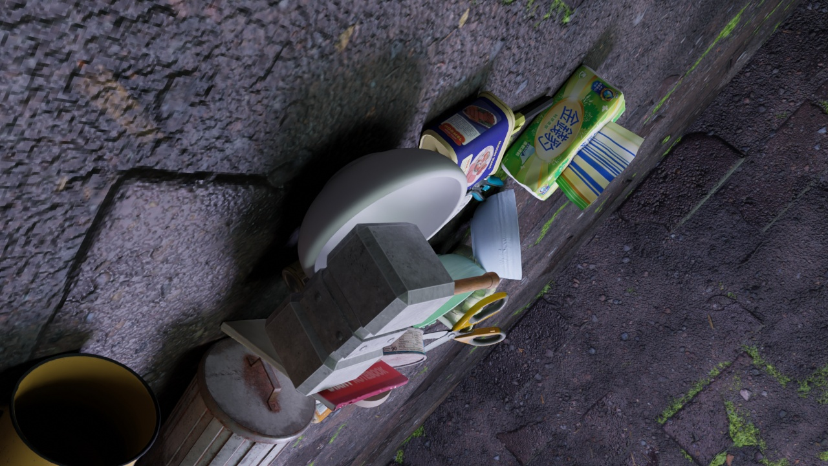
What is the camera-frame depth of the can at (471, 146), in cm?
67.5
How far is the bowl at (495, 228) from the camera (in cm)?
97.2
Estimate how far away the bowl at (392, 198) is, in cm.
57.0
